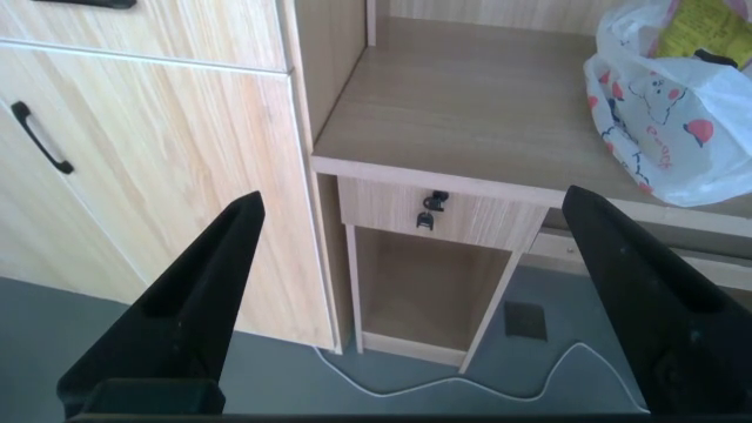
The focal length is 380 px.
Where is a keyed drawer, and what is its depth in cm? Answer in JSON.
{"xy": [478, 221], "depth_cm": 53.7}
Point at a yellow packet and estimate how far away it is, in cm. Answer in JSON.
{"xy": [709, 27], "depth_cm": 45.8}
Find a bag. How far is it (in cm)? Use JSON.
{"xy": [670, 101], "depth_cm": 40.6}
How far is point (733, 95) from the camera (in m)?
0.363
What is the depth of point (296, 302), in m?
0.776
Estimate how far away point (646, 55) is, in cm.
54.2
